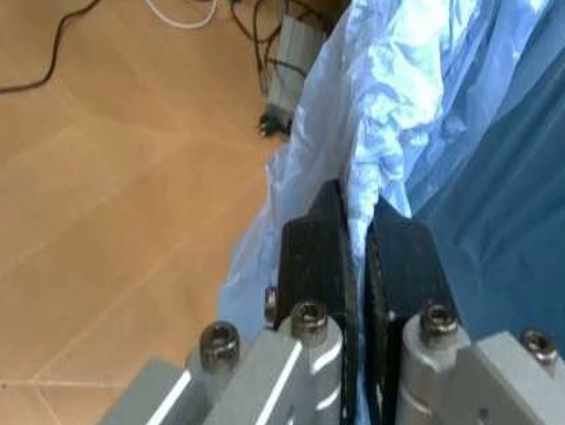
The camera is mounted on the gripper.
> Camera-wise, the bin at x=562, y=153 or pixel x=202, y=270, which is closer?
The bin at x=562, y=153
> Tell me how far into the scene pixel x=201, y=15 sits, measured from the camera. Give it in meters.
Approximately 1.08 m
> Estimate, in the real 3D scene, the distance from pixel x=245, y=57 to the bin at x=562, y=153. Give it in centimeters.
Approximately 94 cm
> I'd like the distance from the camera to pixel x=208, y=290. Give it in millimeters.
Approximately 781 mm
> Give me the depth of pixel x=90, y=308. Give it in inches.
Approximately 28 in
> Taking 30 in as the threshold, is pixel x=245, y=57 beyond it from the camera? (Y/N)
Y
